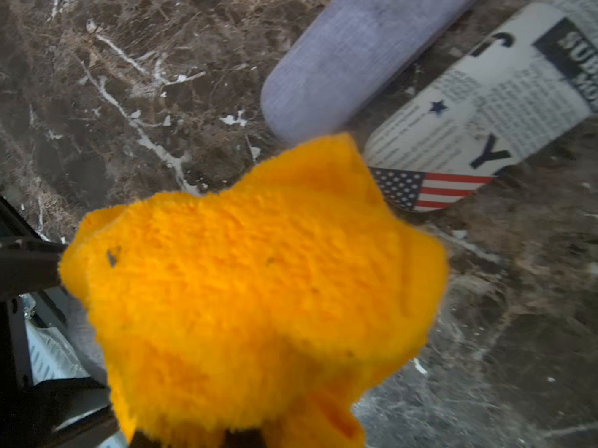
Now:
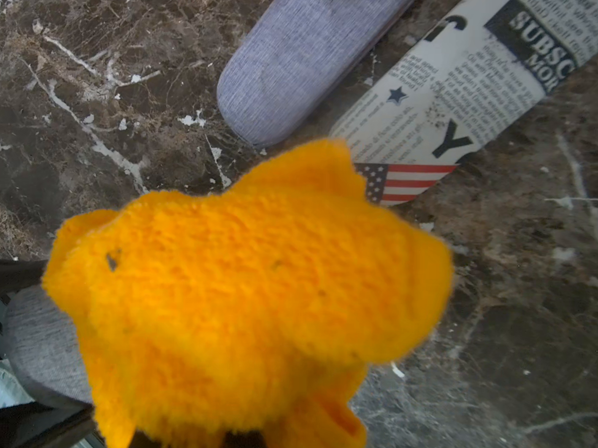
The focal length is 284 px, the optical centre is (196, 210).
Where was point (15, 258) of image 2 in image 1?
[62, 238]
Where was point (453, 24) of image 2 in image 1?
[500, 41]
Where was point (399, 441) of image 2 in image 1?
[417, 432]
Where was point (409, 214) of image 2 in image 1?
[442, 221]
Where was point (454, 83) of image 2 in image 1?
[497, 98]
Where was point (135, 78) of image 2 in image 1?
[181, 78]
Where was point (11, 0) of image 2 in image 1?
[67, 0]
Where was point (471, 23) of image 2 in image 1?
[519, 41]
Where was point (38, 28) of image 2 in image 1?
[91, 27]
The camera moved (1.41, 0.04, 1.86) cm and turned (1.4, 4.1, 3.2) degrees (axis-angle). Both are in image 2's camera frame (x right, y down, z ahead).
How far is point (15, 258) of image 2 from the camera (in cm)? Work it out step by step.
Same point in image 1: (62, 238)
Lens distortion: small
Without the rotation = (62, 238) rotated by (-1.4, -4.1, -3.2) degrees = (38, 255)
Parallax in x = 38 - 15 = 23 px
Pixels from centre = 38 - 196 = -158 px
Depth = (focal length * move right - pixels from centre * move ahead) / parallax = (284 * 1.41 - (-158) * 1.86) / 23 = (400.44 - (-293.88)) / 23 = 694.32 / 23 = 30.2 cm
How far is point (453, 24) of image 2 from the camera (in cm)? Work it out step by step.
Same point in image 1: (500, 41)
Lens distortion: small, but non-square pixels can throw off triangulation
Estimated depth: about 14.2 cm
